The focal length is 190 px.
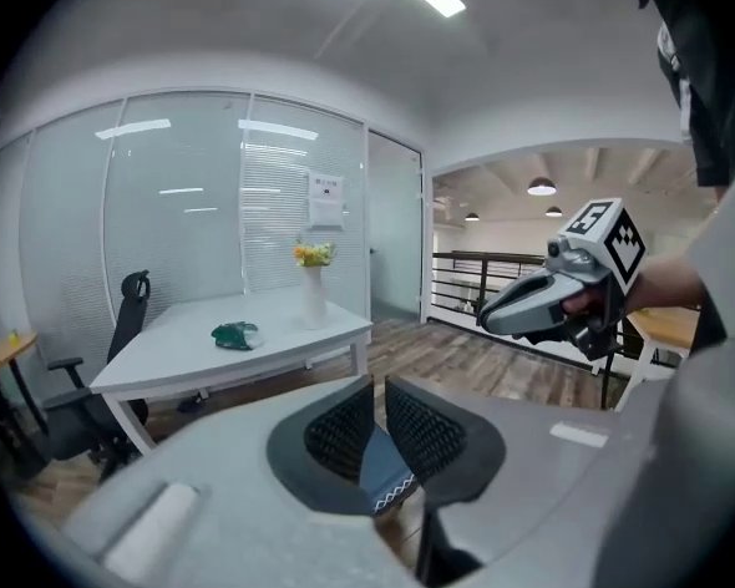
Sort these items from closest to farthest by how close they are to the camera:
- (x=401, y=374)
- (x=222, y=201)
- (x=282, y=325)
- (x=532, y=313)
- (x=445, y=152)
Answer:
(x=532, y=313), (x=282, y=325), (x=222, y=201), (x=401, y=374), (x=445, y=152)

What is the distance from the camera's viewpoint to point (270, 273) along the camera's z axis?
1.391 metres

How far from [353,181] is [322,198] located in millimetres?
384

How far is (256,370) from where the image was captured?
528mm

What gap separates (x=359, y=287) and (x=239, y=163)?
149.1cm

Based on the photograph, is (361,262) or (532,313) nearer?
(532,313)

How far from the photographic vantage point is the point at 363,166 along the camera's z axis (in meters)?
1.646

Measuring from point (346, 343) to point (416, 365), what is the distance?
3.780ft

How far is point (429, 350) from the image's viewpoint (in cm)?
185.9

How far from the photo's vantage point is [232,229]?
1.166m

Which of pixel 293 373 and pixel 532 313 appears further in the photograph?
pixel 293 373

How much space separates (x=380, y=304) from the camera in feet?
7.916

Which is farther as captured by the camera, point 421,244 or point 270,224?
point 421,244

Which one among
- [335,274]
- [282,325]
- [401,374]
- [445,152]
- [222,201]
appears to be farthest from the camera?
[445,152]

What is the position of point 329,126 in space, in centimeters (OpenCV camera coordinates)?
(-37.6, -156.2, 137.1)

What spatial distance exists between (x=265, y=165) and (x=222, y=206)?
1.514 ft

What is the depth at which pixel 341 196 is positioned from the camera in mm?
1595

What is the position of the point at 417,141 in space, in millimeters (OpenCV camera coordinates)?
(644, -2006, 1972)

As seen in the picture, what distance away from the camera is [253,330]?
55.2 centimetres

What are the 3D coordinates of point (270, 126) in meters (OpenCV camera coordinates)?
(-0.806, -1.346, 1.107)

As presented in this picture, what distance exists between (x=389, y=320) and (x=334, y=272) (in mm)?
1183

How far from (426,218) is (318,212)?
4.919 ft

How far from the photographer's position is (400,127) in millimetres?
1789
